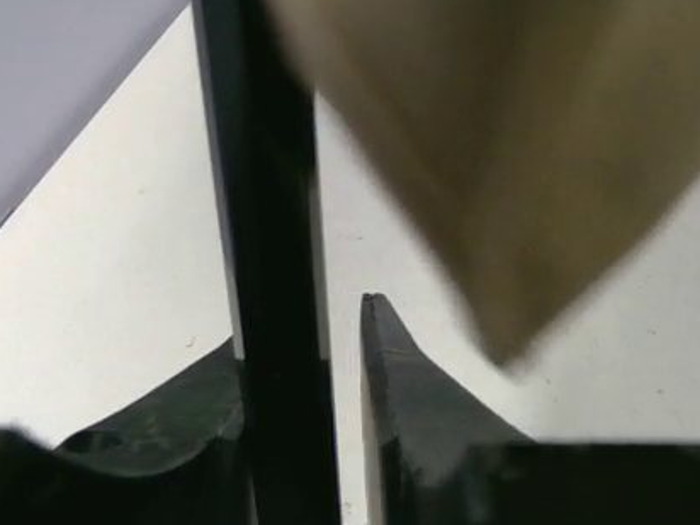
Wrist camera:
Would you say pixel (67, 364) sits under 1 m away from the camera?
yep
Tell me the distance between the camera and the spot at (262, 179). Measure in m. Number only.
0.088
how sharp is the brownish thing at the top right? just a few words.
quite blurry, out of focus
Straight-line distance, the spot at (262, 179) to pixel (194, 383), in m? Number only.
0.028
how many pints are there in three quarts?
there are six pints in three quarts.
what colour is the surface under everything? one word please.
white
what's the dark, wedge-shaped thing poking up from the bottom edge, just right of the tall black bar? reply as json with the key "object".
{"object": "gripper finger"}
